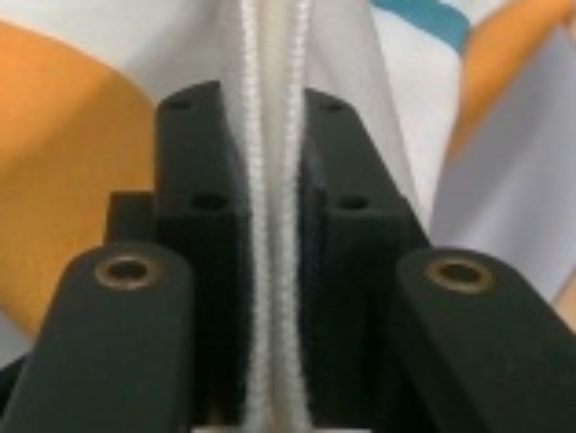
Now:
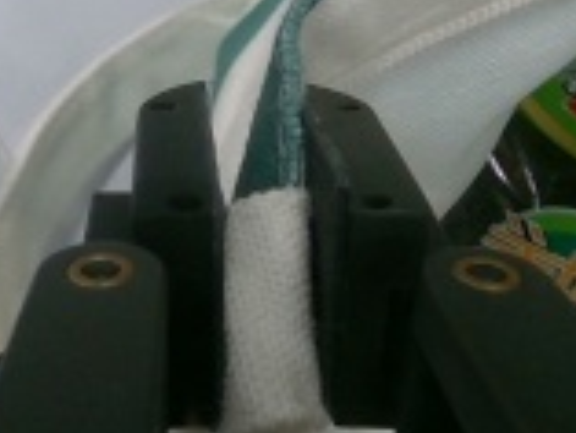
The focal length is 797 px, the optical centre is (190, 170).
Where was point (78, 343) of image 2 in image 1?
on the gripper
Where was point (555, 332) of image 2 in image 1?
on the gripper
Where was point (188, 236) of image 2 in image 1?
on the gripper
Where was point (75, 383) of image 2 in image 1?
on the gripper
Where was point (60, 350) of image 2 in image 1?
on the gripper
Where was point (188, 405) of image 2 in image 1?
on the gripper
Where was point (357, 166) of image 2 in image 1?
on the gripper
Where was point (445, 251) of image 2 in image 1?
on the gripper
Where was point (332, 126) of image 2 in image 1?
on the gripper
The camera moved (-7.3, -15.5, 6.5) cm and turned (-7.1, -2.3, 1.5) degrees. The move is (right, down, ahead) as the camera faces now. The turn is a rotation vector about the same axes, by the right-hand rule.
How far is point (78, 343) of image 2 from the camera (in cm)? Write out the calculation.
In image 1: it moves with the camera, so can't triangulate
Depth ≈ 6.7 cm
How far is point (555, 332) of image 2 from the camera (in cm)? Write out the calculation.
In image 1: it moves with the camera, so can't triangulate
Depth ≈ 6.8 cm
